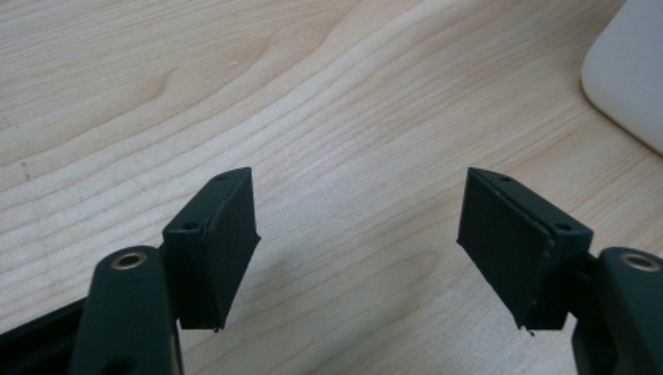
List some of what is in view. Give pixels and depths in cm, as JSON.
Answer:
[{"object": "bin", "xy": [626, 80], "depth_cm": 13.5}]

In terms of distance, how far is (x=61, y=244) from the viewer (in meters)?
0.12

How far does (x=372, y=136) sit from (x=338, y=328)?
7.7 cm

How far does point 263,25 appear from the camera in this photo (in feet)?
0.57

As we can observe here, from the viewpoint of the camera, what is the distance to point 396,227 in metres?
0.12

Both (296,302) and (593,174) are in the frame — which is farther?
(593,174)

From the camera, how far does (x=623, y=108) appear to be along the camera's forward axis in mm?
141

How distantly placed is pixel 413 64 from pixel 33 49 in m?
0.18

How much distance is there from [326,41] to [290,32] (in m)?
0.02

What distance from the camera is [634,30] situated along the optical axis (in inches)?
4.91

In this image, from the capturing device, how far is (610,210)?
13.1 centimetres

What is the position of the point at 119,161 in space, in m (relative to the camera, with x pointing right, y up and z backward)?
(-0.083, 0.010, -0.133)

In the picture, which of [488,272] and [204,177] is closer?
[488,272]

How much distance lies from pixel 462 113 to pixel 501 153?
2.5 cm

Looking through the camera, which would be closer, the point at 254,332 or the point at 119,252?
the point at 119,252

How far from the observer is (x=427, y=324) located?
109 mm

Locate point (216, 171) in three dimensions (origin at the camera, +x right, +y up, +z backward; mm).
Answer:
(-45, 7, -132)

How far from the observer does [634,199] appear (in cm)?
13.4
